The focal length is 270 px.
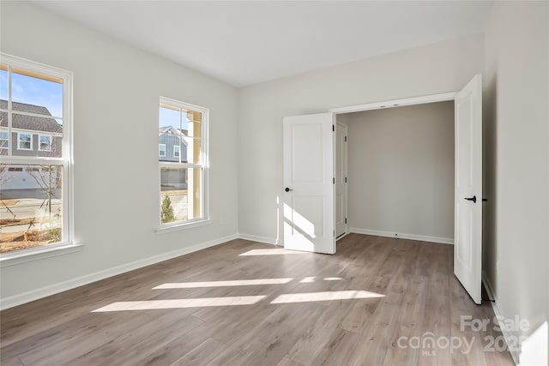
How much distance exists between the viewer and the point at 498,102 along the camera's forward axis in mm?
2404

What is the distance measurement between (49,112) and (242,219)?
3320mm

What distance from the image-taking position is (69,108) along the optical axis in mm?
2971

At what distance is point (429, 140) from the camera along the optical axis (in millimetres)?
4941

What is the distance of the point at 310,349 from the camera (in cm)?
193

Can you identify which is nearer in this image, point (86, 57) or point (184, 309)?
point (184, 309)

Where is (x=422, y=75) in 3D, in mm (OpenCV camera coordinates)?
(1956, -1429, 3588)

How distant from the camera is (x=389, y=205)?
533 centimetres

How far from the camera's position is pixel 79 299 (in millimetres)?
2707

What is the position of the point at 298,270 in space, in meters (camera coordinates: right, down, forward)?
(0.31, 1.14, 3.55)

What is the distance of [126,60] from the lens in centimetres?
347

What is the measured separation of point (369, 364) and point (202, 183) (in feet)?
11.9

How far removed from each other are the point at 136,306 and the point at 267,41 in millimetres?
3324

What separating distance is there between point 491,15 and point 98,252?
5025 mm

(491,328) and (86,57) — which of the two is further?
(86,57)

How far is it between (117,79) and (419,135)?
494 centimetres

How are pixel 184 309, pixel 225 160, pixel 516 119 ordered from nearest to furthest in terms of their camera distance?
pixel 516 119 → pixel 184 309 → pixel 225 160

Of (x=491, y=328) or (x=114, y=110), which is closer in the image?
(x=491, y=328)

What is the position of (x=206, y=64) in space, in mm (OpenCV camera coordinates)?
(-1042, -1809, 4148)

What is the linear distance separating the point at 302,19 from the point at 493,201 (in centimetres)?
274

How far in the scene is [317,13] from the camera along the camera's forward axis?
287cm

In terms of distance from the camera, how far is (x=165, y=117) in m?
4.07

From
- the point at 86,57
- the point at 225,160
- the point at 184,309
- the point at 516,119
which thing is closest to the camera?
the point at 516,119
